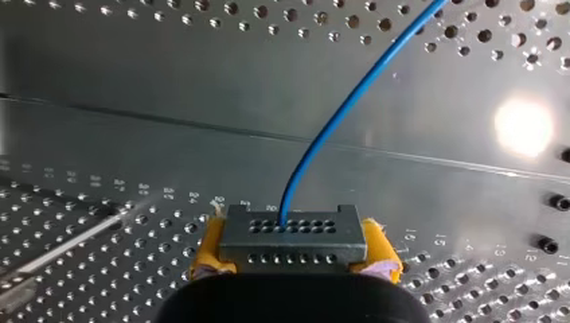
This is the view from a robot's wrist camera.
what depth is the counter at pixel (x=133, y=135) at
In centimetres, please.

30.2 centimetres

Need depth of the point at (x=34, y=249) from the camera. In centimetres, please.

33.9 centimetres

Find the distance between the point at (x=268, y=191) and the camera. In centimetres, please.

29.4 centimetres

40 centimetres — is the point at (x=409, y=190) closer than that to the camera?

yep

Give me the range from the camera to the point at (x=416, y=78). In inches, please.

10.2 inches

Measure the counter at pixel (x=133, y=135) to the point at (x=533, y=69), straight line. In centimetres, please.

27.1 centimetres

